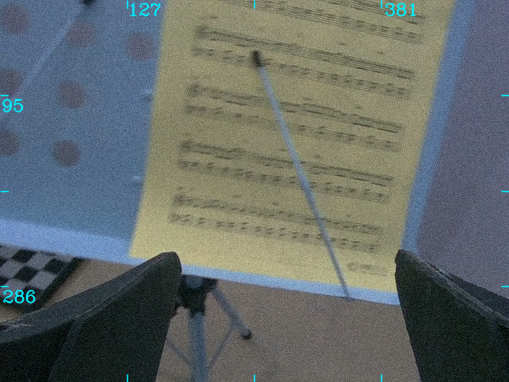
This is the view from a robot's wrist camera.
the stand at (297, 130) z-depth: 0.283 m
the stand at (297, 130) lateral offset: right by 0.008 m
